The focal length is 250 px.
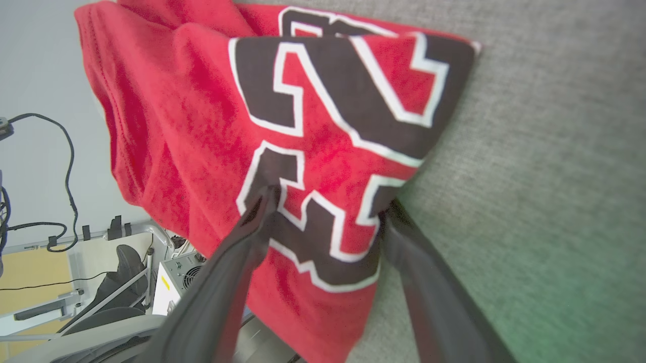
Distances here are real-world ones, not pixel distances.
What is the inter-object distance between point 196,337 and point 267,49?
84mm

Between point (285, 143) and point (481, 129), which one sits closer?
point (481, 129)

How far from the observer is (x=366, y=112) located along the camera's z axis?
0.071 m

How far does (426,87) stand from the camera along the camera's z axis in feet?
0.215

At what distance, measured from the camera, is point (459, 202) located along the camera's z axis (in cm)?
7.4

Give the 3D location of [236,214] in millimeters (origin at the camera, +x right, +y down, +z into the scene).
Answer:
(-42, 18, 121)

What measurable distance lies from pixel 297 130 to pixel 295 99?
0.010 meters

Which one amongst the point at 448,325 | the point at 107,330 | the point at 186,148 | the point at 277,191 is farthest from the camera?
the point at 107,330

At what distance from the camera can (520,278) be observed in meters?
0.068

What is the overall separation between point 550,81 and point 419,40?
0.033 metres

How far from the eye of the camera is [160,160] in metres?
0.147

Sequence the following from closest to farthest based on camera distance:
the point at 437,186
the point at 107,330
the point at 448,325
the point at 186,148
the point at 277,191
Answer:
the point at 448,325
the point at 437,186
the point at 277,191
the point at 186,148
the point at 107,330

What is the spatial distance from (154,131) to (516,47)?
0.176 m

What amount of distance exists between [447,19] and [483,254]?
0.070 metres

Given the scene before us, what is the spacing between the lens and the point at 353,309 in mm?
98

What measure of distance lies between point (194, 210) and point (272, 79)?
0.098m

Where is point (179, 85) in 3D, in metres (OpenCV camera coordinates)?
(-0.068, -0.044, 0.116)

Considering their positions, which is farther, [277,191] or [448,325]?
[277,191]

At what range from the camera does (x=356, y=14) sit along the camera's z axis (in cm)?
8.5

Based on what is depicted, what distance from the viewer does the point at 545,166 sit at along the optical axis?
0.199ft

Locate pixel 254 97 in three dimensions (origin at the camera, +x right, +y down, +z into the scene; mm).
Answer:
(-25, -30, 91)

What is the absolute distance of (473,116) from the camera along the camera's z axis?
0.069 metres
